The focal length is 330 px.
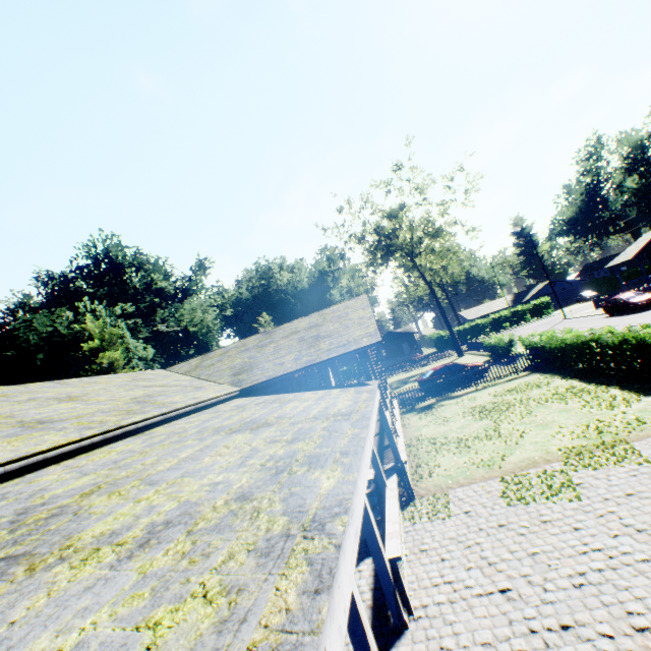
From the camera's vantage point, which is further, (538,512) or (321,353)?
(321,353)

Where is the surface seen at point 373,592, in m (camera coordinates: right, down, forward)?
(0.91, 5.05, 6.16)

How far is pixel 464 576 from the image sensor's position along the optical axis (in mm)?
5809

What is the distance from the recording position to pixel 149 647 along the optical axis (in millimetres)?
1174

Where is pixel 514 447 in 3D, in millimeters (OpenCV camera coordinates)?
(5937, 3825, 10242)

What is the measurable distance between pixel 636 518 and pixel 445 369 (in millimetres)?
17284

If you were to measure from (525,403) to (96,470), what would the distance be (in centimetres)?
1532

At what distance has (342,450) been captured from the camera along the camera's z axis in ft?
10.4

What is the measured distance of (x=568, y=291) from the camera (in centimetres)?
6344

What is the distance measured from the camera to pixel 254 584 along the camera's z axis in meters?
1.43

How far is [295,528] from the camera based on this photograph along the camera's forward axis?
1.85 meters

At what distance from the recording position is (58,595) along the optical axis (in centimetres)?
154

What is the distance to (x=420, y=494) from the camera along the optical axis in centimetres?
926

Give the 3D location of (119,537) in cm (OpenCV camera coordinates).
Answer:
(-128, 132, 203)

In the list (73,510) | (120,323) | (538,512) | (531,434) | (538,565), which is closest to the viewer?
(73,510)

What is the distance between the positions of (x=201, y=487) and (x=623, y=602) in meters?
5.88

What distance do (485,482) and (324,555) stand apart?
8893 millimetres

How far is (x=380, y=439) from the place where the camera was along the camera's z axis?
40.4 ft

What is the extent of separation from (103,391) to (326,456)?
845cm

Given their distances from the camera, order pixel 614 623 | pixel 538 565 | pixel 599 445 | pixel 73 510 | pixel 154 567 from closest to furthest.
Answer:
pixel 154 567 → pixel 73 510 → pixel 614 623 → pixel 538 565 → pixel 599 445

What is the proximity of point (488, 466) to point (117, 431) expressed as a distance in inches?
371

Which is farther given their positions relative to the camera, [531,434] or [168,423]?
[531,434]

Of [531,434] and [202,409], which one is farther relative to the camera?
[531,434]
